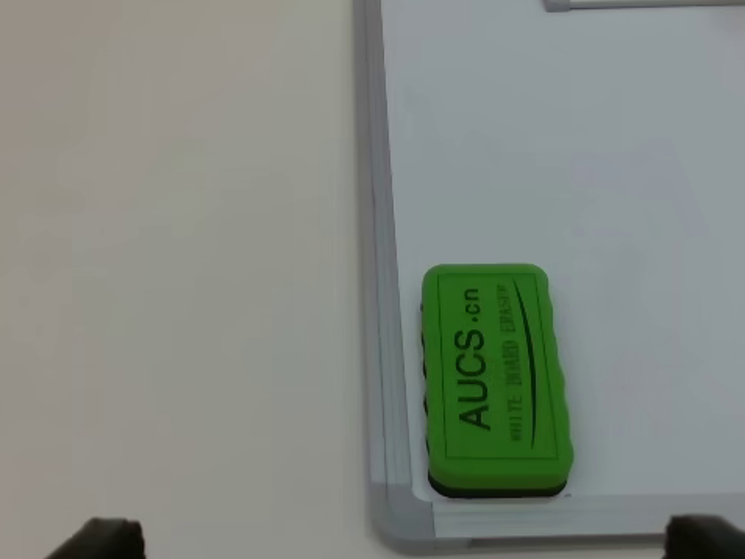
**Would a 0.02 m slot accommodate the eraser widthwise? Yes or no?**
No.

